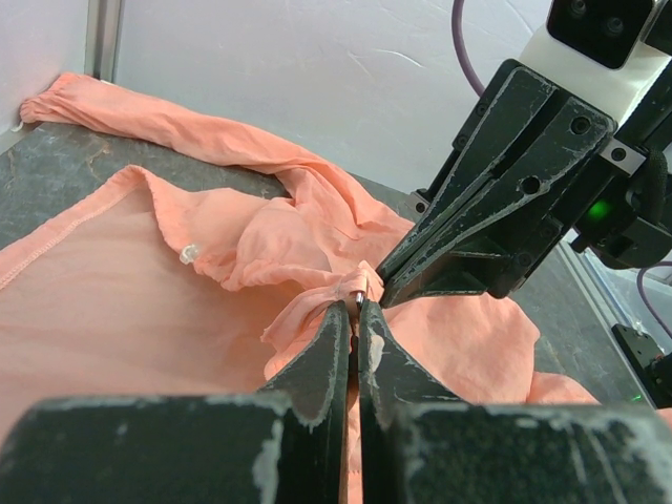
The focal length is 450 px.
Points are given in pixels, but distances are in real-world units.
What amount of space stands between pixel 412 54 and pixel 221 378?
47.8cm

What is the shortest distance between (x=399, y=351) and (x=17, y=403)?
0.855 feet

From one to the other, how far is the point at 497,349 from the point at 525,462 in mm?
427

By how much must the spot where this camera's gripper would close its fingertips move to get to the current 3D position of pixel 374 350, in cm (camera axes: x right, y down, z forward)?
(0.2, 0.3, -5.0)

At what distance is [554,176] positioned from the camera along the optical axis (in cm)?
18.6

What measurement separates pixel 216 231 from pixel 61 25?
1.004ft

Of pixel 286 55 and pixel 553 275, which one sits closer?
pixel 286 55

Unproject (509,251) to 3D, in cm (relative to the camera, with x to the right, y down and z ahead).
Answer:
(8.6, 0.0, 21.9)

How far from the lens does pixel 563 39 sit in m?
0.198

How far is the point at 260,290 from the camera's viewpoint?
0.398 meters

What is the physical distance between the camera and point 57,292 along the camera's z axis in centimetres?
32.3

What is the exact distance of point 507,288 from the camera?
0.755 ft

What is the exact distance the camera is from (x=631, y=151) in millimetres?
193

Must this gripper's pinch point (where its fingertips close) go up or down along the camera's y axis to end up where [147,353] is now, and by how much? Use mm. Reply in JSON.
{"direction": "down", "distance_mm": 50}

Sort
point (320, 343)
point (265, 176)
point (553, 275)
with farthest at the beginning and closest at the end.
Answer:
point (553, 275)
point (265, 176)
point (320, 343)

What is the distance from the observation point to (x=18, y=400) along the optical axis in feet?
0.865

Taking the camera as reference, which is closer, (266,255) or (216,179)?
(266,255)

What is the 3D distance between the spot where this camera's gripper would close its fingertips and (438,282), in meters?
0.076

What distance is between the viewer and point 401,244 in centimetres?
18.8

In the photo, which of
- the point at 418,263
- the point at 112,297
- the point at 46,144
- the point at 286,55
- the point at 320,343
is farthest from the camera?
the point at 286,55

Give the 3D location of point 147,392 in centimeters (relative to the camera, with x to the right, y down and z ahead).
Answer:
(-12.0, 8.9, 29.4)

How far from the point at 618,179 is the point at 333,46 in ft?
1.522

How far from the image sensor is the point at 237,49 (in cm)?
59.0

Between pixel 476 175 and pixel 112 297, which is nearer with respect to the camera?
pixel 476 175

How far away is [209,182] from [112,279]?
0.582ft

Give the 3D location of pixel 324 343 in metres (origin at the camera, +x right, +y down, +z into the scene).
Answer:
(-0.002, 0.021, 0.105)

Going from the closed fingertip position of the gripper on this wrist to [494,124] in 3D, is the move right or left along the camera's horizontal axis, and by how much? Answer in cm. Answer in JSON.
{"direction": "right", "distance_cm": 6.4}
